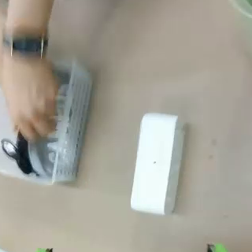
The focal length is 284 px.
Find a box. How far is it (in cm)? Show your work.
Position in the image: (157, 163)
Opposite edges: (151, 212), (164, 113)
Size in pixels = sqrt((164 - 151)^2 + (212 - 113)^2) = 100 px
Physical size: about 13.2 cm
Distance = focal length * physical size / size in pixels = 284 * 13.2 / 100 = 37.5 cm
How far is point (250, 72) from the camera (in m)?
0.38
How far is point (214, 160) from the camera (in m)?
0.40
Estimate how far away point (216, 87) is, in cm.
40.3
